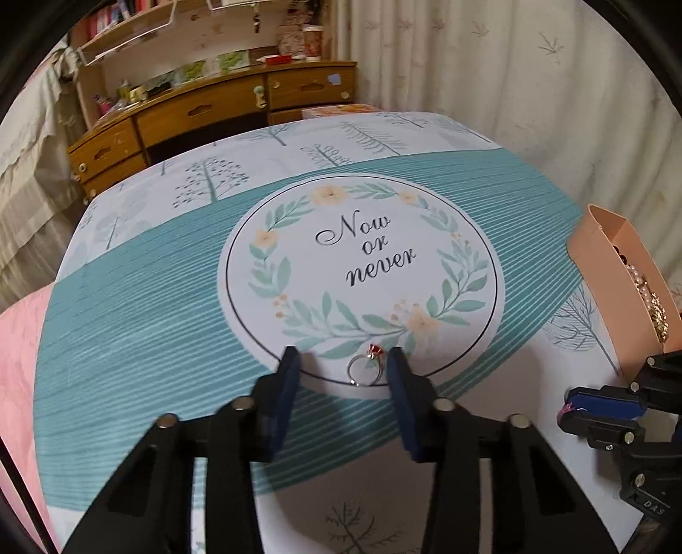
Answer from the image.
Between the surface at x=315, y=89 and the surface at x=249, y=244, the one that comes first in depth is the surface at x=249, y=244.
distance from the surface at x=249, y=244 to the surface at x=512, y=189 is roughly 11.4 inches
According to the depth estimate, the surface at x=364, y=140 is 11.7 inches from the camera.
